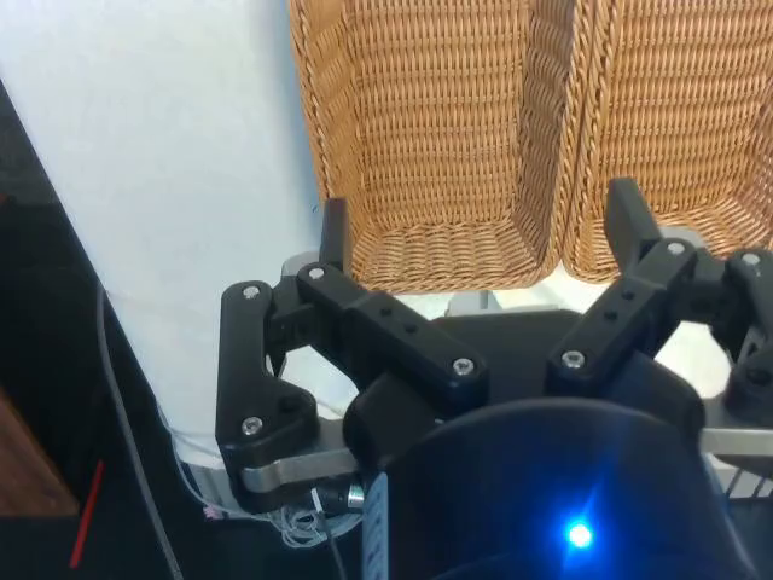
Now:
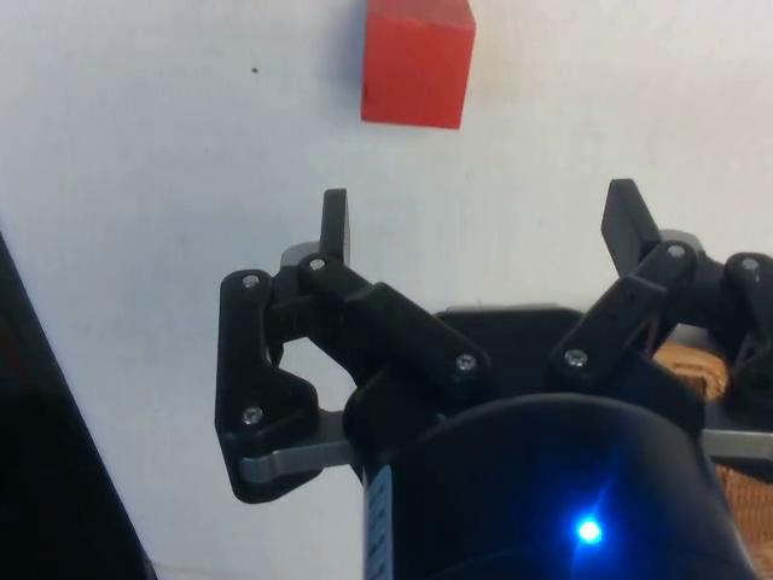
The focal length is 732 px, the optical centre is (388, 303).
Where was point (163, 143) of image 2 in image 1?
out of view
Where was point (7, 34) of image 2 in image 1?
out of view
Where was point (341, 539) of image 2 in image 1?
[261, 218]
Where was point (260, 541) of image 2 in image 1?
[184, 220]
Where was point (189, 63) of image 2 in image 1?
out of view
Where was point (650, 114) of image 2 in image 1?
out of view
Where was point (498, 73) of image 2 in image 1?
out of view
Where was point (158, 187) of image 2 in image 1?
out of view
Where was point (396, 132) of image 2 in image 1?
out of view
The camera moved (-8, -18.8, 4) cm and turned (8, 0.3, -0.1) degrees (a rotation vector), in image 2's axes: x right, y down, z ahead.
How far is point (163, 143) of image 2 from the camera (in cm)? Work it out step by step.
In image 1: out of view, so can't triangulate
Estimated depth ≈ 40.8 cm
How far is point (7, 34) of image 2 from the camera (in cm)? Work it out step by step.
In image 1: out of view, so can't triangulate
Estimated depth ≈ 37.0 cm
